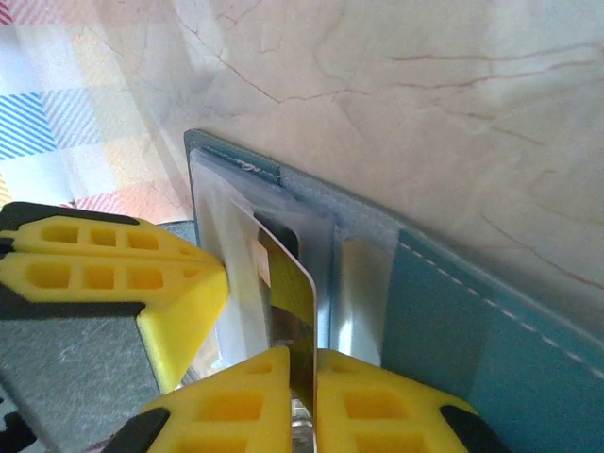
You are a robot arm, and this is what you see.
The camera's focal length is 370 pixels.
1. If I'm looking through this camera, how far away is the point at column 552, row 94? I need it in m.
It's about 0.048 metres away.
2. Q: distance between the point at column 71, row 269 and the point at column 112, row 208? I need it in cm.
Around 25.3 centimetres.
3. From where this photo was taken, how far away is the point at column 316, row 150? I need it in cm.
Around 8.9 centimetres.
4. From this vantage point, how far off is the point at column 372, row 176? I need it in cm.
Depth: 7.8 centimetres.
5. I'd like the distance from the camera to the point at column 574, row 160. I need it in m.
It's 0.049 metres away.
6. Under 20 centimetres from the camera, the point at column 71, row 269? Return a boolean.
True
